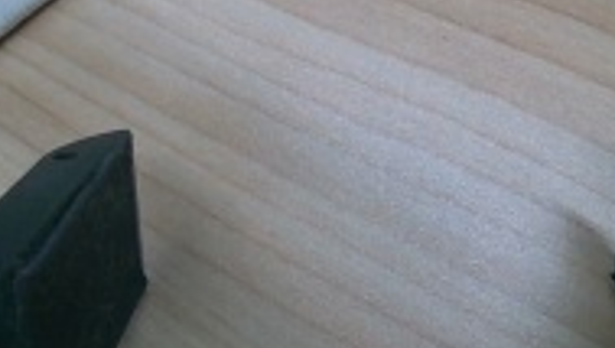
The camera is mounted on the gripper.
point-to-point distance point (291, 206)–point (447, 193) (meters) = 0.026
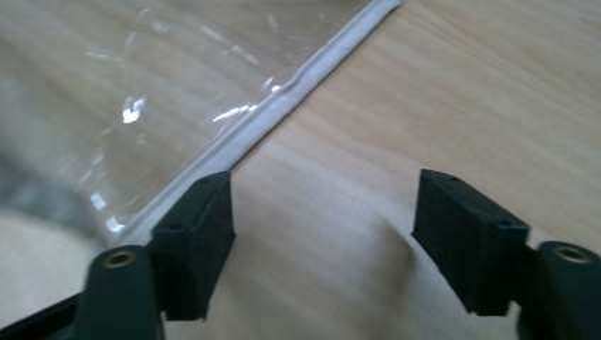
point-to-point distance point (218, 313)–point (71, 217) (meters) = 0.066
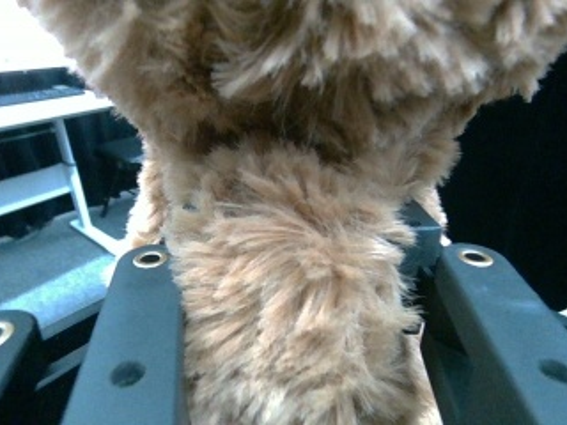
point-to-point distance point (4, 287)–point (110, 248) (meters) = 0.466
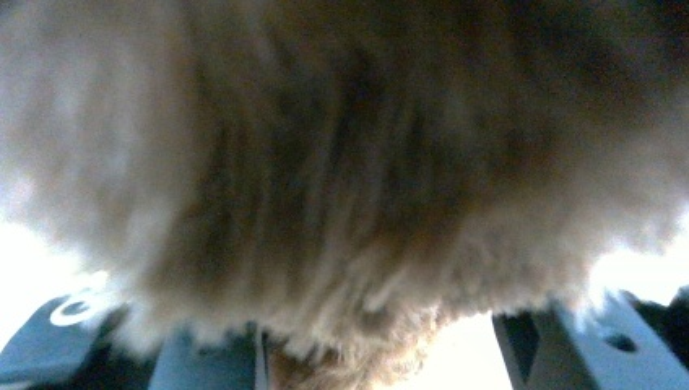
point-to-point distance point (629, 363)–point (615, 358) (meters) = 0.002
